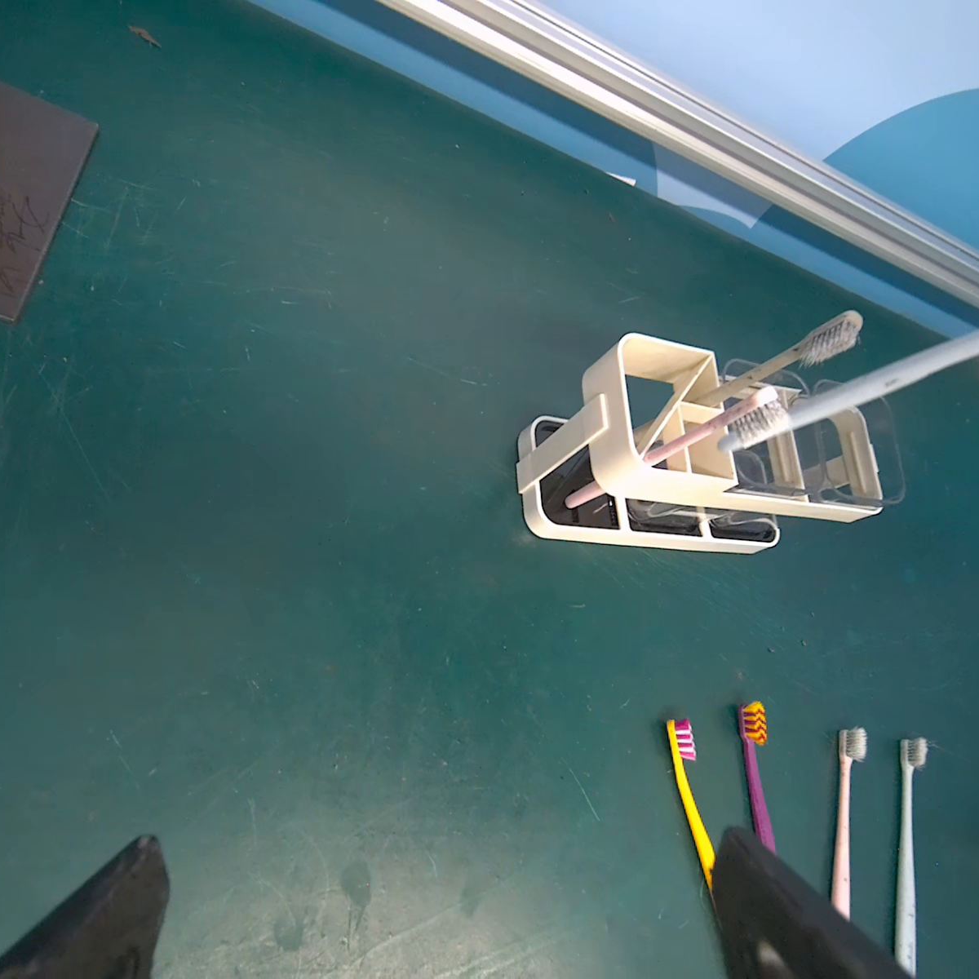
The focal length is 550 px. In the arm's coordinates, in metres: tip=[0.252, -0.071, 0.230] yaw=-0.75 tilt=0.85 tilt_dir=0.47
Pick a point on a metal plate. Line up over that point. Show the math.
Metal plate: at (21, 170)
Spot straight below the gripper: (287, 766)
Offset right in the picture ≈ -0.174 m
Offset up in the picture ≈ 0.304 m
Picture right, in the arm's axes = (cos(yaw), sin(yaw)) = (cos(-0.75), sin(-0.75)) = (0.732, -0.682)
Picture up, in the arm's axes = (-sin(yaw), cos(yaw)) = (0.682, 0.732)
Move = offset right * picture right + offset up * picture up = -0.174 * (0.732, -0.682) + 0.304 * (0.682, 0.732) = (0.080, 0.341) m
Target = tip + move = (0.252, -0.071) + (0.080, 0.341) = (0.332, 0.270) m
Length of the move = sqrt(0.080^2 + 0.341^2) = 0.350 m
Lined up before moving (within 0.02 m)? 0.350 >= 0.02, so no
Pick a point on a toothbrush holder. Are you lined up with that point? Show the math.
Toothbrush holder: at (606, 398)
Spot straight below the gripper: (287, 766)
Offset right in the picture ≈ 0.144 m
Offset up in the picture ≈ 0.177 m
Picture right, in the arm's axes = (cos(yaw), sin(yaw)) = (cos(-0.75), sin(-0.75)) = (0.732, -0.682)
Picture up, in the arm's axes = (-sin(yaw), cos(yaw)) = (0.682, 0.732)
Move = offset right * picture right + offset up * picture up = 0.144 * (0.732, -0.682) + 0.177 * (0.682, 0.732) = (0.226, 0.031) m
Target = tip + move = (0.252, -0.071) + (0.226, 0.031) = (0.478, -0.040) m
Length of the move = sqrt(0.226^2 + 0.031^2) = 0.228 m
Lined up (within 0.02 m)? 0.228 >= 0.02, so no
